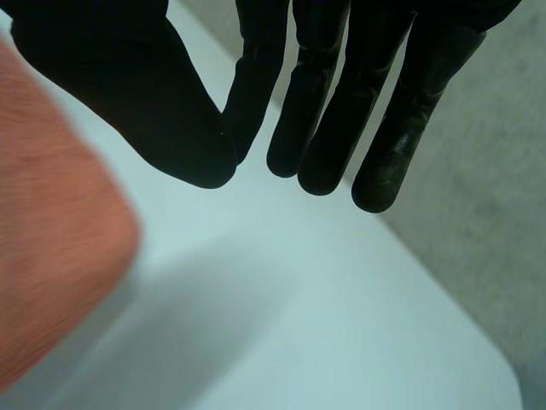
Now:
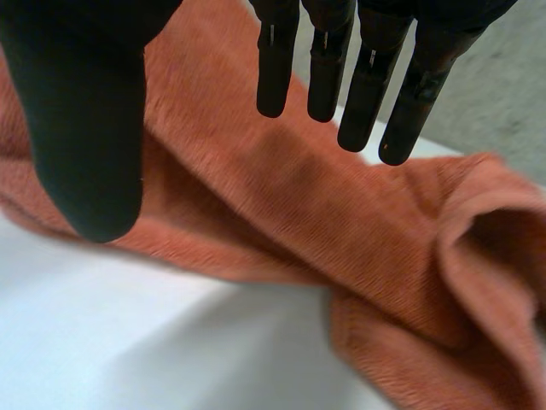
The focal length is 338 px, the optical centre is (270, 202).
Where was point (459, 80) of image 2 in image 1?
hidden
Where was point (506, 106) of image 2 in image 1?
hidden
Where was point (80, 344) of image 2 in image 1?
out of view
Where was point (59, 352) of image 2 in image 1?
out of view
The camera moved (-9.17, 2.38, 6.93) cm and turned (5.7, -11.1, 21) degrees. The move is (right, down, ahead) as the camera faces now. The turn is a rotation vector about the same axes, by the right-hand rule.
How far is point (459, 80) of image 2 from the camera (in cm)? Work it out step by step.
Match in image 1: hidden, so can't triangulate
Estimated depth ~ 59.1 cm
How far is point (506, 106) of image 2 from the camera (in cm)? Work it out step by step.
Match in image 1: hidden, so can't triangulate
Estimated depth ~ 56.3 cm
